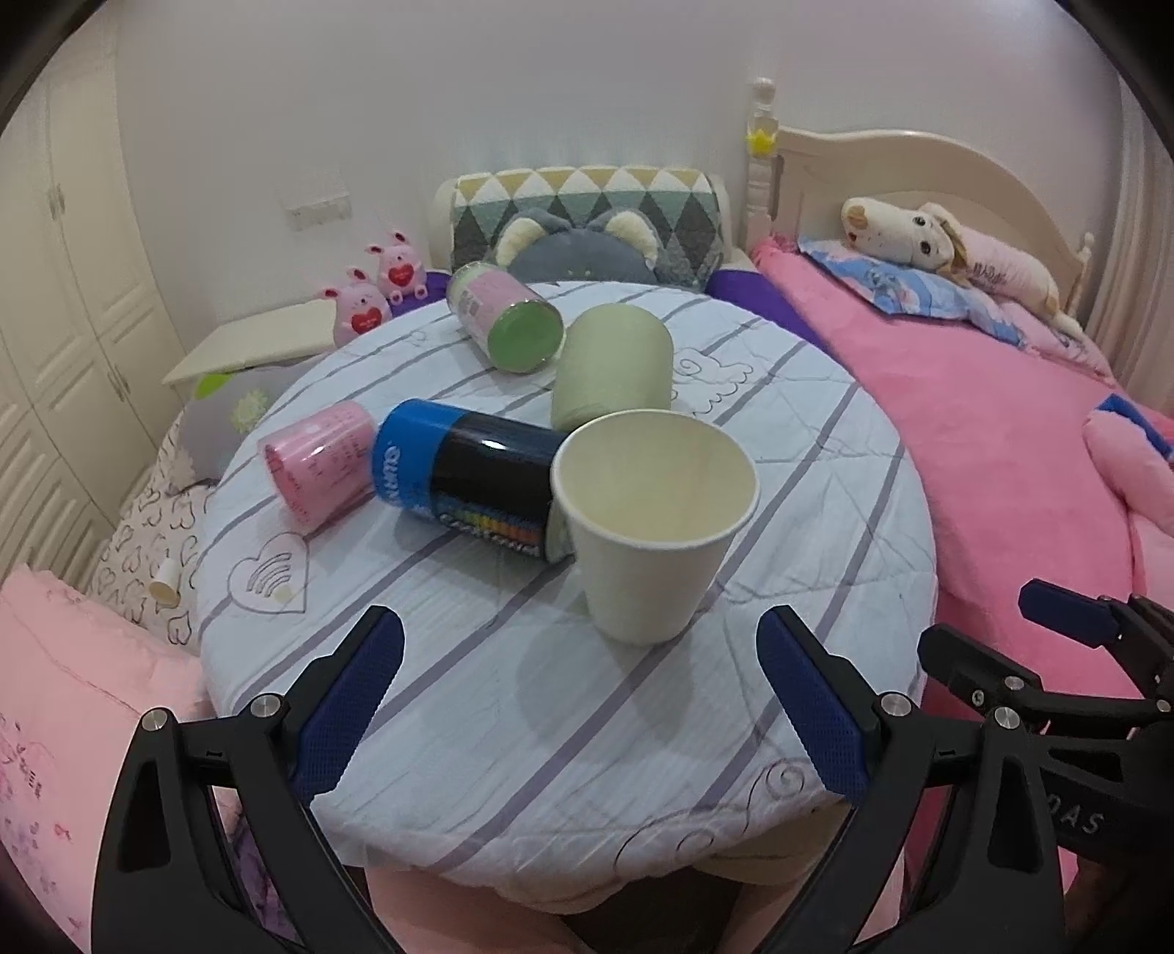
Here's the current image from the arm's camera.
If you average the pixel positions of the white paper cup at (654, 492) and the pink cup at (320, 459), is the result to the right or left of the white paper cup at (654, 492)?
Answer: left
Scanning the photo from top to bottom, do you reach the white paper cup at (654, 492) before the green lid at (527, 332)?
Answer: no
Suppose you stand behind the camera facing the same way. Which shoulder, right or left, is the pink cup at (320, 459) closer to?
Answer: left
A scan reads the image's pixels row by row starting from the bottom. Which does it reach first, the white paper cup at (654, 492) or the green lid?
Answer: the white paper cup
